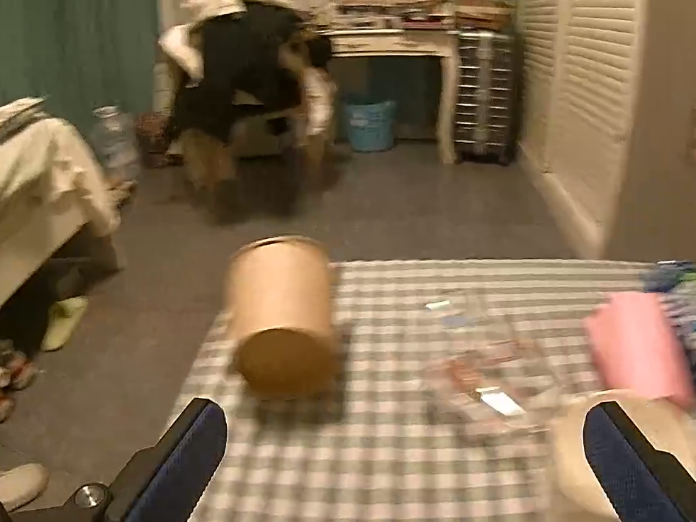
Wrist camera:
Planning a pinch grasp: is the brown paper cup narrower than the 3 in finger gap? yes
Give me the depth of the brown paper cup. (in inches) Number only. 9.9
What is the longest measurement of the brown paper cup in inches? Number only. 4.4
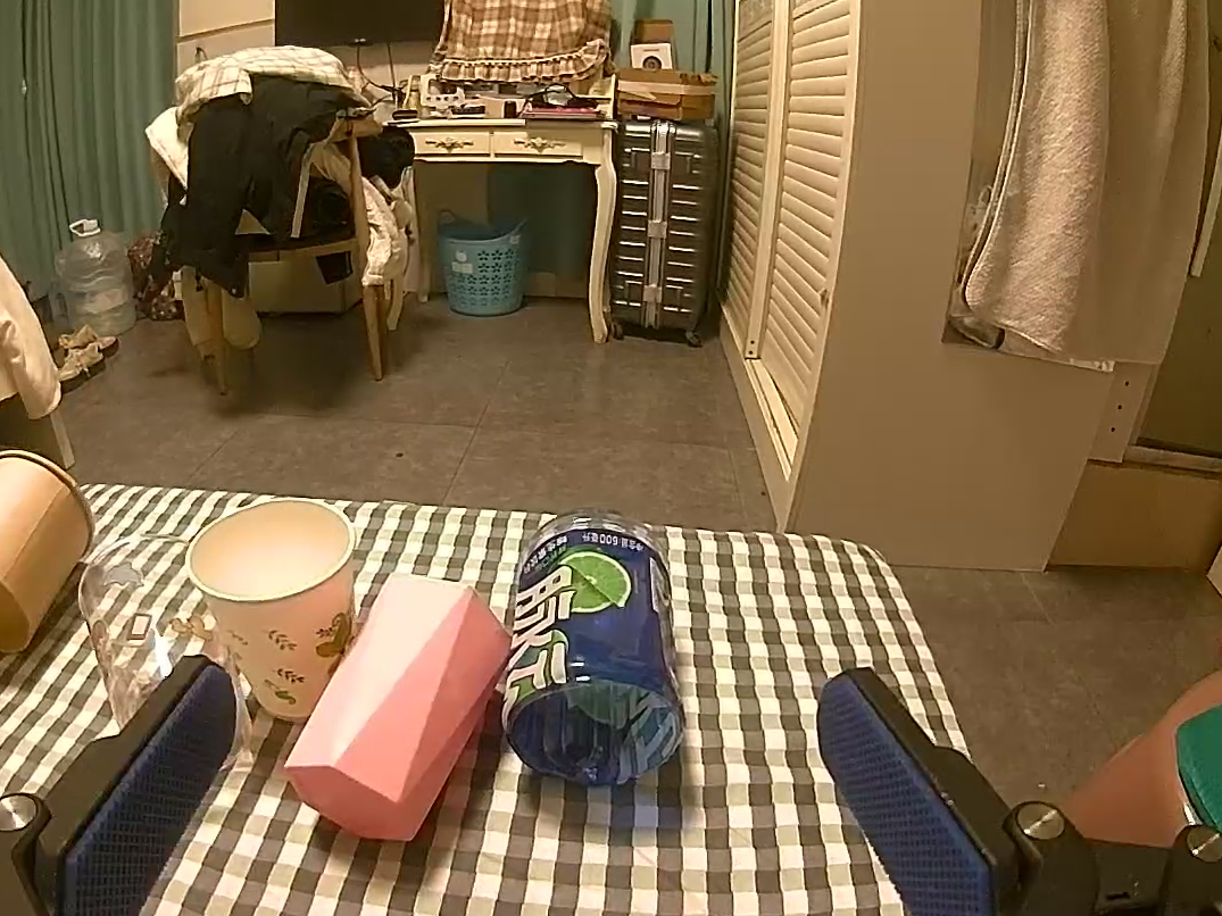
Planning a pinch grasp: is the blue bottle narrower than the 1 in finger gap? no
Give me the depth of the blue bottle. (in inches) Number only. 9.4
